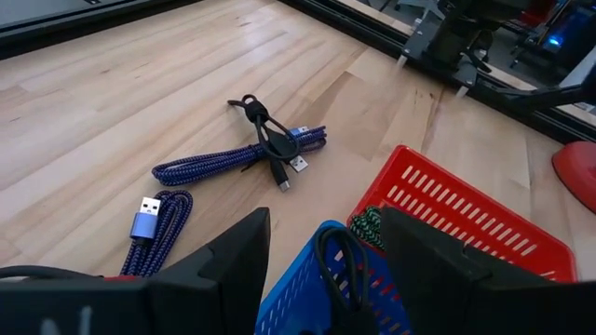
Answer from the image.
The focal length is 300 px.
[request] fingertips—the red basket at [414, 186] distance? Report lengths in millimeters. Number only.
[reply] 178
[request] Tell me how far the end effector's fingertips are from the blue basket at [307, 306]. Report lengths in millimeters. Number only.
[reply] 121
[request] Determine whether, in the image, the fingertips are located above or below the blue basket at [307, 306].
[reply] above
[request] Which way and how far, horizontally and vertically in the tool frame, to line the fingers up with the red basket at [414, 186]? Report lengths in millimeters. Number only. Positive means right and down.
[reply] (89, 48)
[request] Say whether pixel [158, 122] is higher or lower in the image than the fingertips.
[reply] higher
